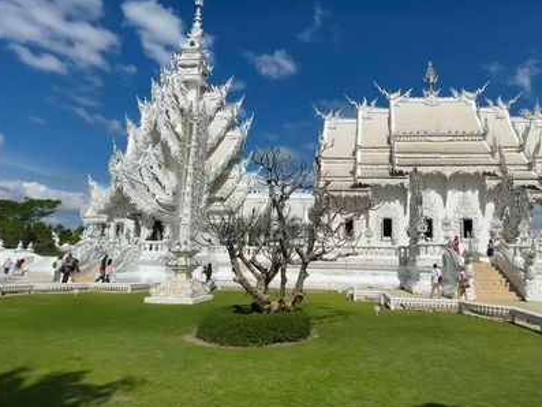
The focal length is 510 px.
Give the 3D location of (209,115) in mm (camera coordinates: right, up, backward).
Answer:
(-2360, 3449, -20517)

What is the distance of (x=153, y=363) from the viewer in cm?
809

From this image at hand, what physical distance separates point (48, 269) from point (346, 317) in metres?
24.2

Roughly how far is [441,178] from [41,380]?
89.3ft

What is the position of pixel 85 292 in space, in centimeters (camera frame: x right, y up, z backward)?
(-705, -344, -2069)

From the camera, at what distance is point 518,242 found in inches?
806

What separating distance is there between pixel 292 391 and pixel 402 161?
24556mm

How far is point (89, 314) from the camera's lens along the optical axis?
13.8 metres

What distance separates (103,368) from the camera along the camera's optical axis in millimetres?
7859

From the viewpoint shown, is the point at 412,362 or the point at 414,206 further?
the point at 414,206

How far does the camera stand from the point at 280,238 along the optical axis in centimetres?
1119

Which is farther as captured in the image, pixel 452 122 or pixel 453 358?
pixel 452 122

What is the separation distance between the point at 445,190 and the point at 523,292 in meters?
13.7

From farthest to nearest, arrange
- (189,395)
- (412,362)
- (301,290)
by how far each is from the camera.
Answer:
(301,290) → (412,362) → (189,395)

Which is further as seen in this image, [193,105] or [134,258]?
[134,258]

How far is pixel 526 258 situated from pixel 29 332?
49.9 ft

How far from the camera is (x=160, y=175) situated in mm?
28635

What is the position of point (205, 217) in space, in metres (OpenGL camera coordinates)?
(-2.97, -0.66, -24.16)

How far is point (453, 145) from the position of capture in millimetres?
30783

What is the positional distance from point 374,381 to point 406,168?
923 inches

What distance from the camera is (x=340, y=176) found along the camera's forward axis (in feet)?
114

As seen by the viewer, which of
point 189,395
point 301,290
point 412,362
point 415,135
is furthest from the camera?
point 415,135

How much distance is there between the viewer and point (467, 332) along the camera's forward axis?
10.9m
